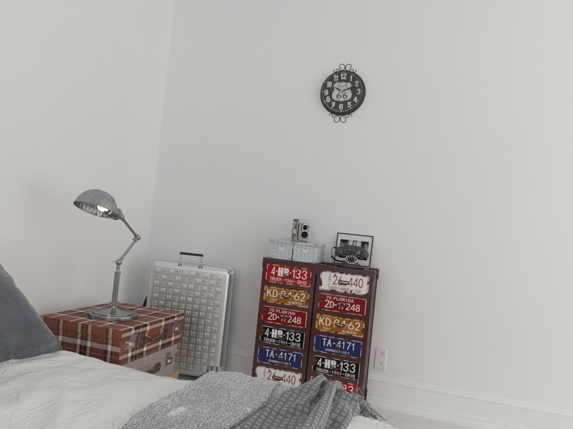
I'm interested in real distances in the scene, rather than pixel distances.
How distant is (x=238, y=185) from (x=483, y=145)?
175cm

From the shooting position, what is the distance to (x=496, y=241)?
3217 millimetres

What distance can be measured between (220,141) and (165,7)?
115 cm

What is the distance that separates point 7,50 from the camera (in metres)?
2.54

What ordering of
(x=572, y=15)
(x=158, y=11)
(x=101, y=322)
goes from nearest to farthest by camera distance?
1. (x=101, y=322)
2. (x=572, y=15)
3. (x=158, y=11)

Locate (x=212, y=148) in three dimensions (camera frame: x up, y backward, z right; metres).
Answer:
(0.51, -3.83, -0.57)

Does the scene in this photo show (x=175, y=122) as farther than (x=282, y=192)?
Yes

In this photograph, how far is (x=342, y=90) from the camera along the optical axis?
3.53 meters

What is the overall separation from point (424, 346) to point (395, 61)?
1968 millimetres

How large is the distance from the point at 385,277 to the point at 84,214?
6.69 ft

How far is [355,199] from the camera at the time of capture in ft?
11.5

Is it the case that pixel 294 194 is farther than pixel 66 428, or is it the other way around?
pixel 294 194

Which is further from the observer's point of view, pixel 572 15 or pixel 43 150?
pixel 572 15

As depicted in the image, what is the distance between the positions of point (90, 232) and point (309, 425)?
2.39 meters

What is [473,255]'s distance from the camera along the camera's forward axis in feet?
10.7

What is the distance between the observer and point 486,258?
3.23 metres

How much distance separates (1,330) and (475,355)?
8.89 feet

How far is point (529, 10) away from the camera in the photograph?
3.23 m

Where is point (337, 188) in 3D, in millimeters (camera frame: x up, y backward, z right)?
(185, -3536, 361)

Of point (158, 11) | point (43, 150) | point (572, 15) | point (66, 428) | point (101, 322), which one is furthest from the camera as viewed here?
point (158, 11)

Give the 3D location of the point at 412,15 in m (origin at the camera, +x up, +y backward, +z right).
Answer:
(1.39, -3.45, 0.87)

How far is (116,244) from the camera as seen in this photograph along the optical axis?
355cm

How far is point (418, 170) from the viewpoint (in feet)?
11.1
